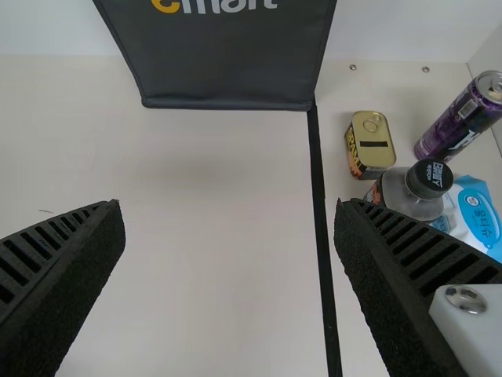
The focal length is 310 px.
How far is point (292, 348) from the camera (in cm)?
39.0
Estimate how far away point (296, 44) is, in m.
0.432
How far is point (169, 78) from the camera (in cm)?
49.3
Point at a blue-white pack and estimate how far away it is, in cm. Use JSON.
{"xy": [469, 219], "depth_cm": 41.1}
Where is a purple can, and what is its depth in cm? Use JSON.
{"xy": [474, 111], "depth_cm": 39.1}
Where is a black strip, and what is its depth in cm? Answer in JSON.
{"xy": [333, 357], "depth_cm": 38.6}
